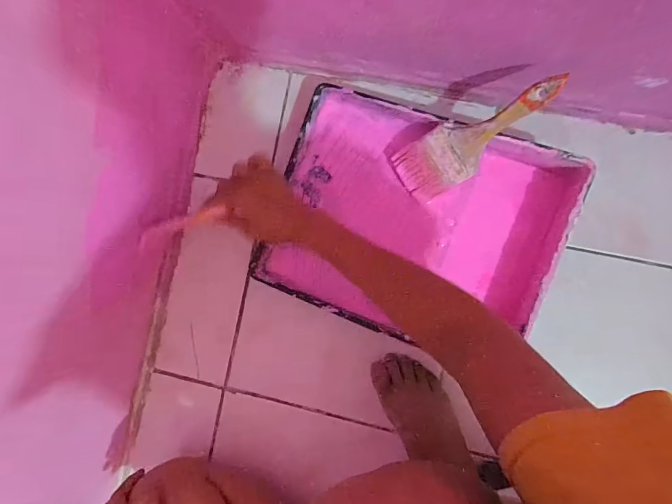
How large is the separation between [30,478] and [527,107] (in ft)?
2.380

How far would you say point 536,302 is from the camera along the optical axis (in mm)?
443

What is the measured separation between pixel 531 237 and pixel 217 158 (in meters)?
0.444

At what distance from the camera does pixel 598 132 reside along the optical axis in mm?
510

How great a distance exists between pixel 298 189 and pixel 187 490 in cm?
40.3

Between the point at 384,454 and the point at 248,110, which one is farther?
the point at 248,110

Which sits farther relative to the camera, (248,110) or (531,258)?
(248,110)

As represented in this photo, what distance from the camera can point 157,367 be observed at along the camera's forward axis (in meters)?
0.580

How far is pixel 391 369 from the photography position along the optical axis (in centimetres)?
52.7

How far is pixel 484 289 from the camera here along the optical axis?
0.508m

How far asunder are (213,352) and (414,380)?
0.295 metres

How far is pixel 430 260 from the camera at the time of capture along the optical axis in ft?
1.703

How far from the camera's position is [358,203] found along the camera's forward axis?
0.527 m

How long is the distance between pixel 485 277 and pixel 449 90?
258mm

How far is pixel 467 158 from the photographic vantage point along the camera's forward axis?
46.8cm

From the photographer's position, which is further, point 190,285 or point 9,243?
point 190,285

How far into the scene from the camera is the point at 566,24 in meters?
0.479

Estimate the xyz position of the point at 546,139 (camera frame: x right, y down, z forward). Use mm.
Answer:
(294, -158, 542)

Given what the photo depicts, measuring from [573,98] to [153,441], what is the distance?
78.6 centimetres

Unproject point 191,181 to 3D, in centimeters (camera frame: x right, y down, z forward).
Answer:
(-21.2, -10.3, 57.0)

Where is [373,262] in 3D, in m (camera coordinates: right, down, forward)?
(0.046, 0.012, 0.467)

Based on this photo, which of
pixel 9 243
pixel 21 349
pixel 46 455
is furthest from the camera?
pixel 46 455

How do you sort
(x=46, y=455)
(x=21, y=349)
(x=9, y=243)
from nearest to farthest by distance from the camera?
(x=9, y=243), (x=21, y=349), (x=46, y=455)
